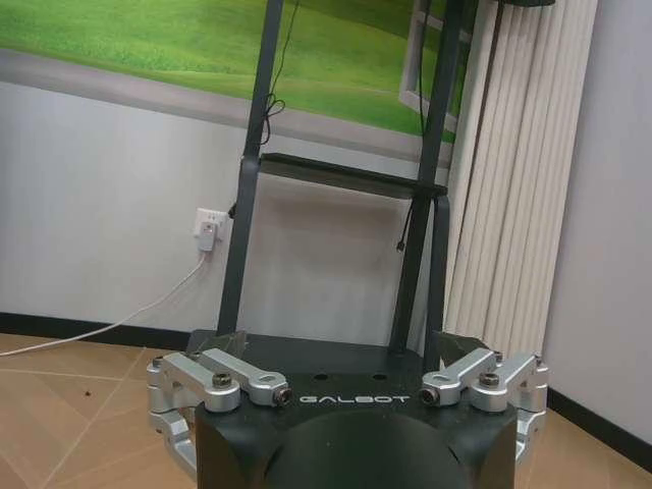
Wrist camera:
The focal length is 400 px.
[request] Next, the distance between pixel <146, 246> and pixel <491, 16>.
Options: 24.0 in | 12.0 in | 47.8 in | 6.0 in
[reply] 47.8 in
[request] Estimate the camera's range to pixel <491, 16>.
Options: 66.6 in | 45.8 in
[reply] 45.8 in
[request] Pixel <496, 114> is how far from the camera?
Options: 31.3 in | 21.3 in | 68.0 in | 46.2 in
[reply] 46.2 in
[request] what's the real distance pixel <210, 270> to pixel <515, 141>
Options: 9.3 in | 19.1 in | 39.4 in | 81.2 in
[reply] 39.4 in
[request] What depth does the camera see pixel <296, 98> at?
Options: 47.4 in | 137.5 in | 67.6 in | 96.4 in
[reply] 47.4 in
